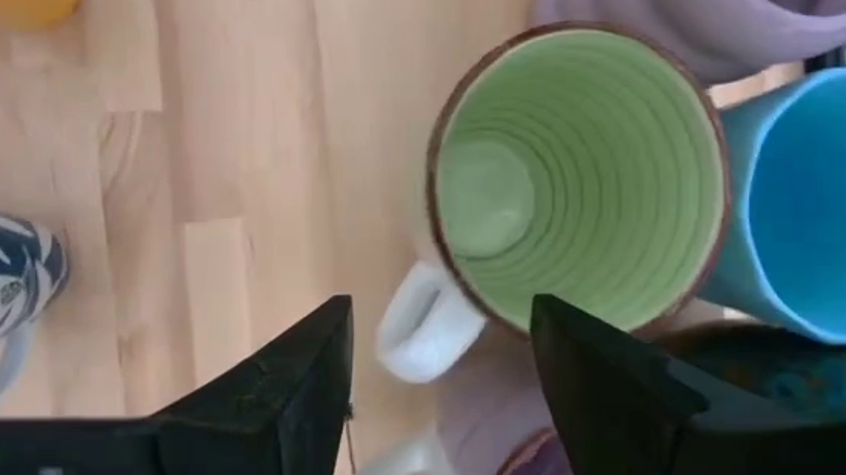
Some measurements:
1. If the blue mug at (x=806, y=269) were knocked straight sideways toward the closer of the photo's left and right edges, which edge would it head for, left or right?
right
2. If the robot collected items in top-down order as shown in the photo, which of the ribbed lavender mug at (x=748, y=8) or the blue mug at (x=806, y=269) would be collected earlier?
the ribbed lavender mug
